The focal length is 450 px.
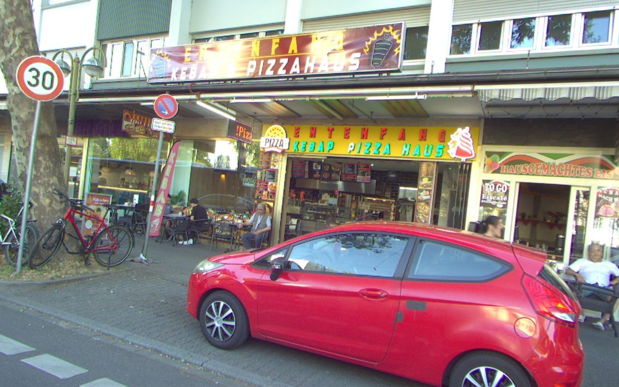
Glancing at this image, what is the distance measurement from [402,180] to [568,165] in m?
7.34

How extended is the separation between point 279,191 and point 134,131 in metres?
4.06

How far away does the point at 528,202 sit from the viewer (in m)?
13.4

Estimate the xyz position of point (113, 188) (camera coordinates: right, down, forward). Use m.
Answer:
(-7.87, -0.21, 17.49)

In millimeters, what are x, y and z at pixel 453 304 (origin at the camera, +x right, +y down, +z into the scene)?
(1147, 862, 3679)

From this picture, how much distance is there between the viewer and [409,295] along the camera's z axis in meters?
3.78

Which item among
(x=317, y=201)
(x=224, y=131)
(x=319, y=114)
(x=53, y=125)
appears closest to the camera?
(x=53, y=125)

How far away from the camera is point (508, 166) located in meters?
8.93

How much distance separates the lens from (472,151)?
29.9 ft

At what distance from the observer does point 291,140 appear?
35.9 feet

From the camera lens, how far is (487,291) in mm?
3659

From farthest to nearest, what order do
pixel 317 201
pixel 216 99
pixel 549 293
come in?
pixel 317 201 → pixel 216 99 → pixel 549 293

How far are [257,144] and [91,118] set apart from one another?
549cm

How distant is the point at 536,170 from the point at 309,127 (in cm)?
479

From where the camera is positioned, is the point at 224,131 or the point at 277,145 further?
the point at 224,131

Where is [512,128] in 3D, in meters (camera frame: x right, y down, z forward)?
(3.84, -1.19, 8.95)

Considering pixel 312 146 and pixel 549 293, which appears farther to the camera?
pixel 312 146

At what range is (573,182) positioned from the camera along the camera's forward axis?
8474mm

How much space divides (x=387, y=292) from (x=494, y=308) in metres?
0.82

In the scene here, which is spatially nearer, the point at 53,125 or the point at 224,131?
the point at 53,125

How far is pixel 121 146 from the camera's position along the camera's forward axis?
1756 cm

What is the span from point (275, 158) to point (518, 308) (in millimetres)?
8164

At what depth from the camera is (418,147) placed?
9.57 meters
